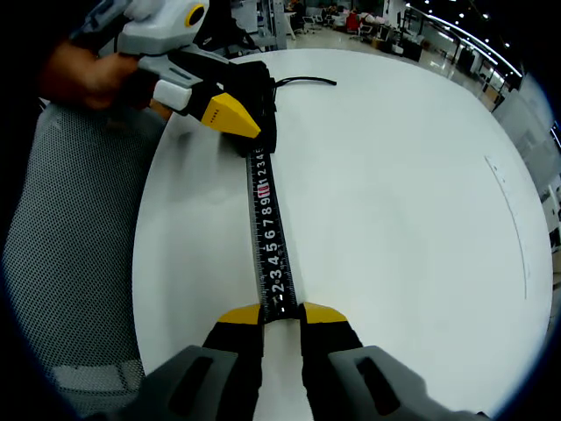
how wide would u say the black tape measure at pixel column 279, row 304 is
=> approximately 22 millimeters
